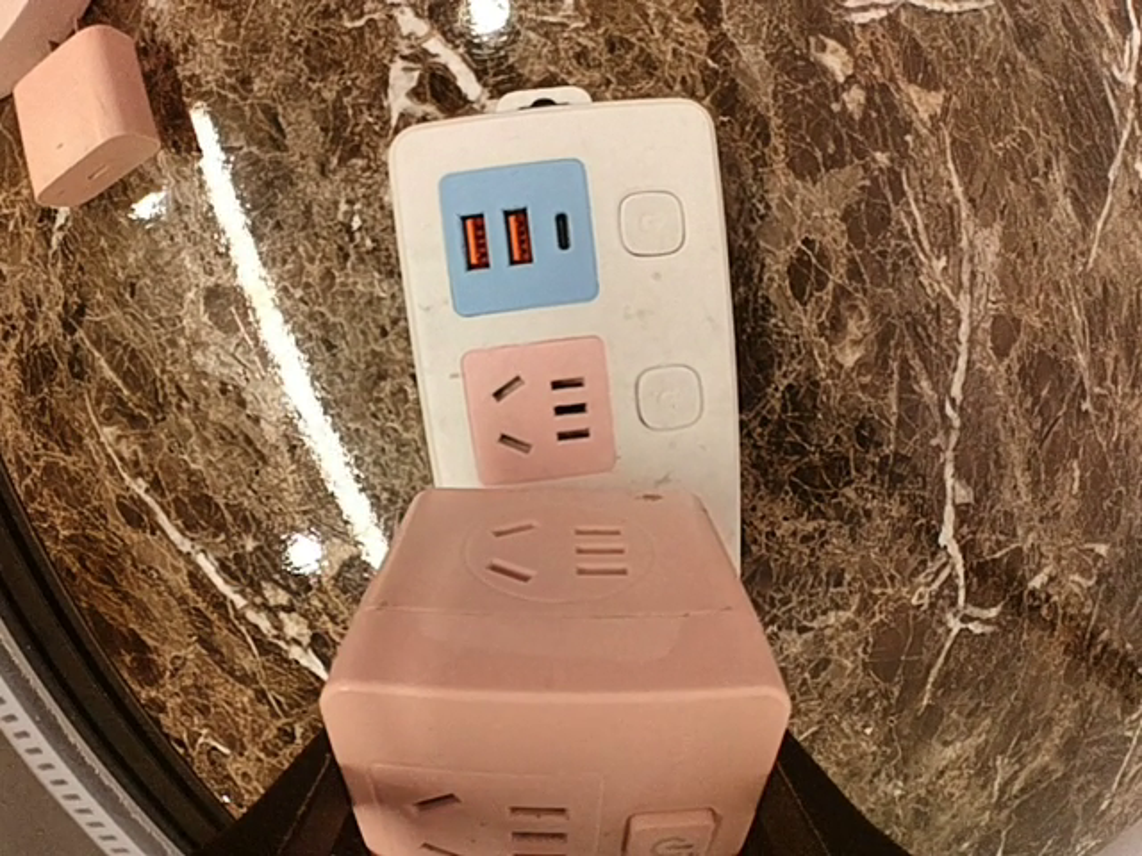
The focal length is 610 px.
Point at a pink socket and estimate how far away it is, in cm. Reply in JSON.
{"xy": [536, 412], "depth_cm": 14.5}
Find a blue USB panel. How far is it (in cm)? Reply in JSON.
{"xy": [514, 234], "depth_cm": 13.5}
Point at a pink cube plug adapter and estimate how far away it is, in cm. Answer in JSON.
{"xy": [561, 676], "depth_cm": 6.8}
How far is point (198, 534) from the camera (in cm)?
18.2
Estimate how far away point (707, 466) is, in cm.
15.1
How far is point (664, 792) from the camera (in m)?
0.069
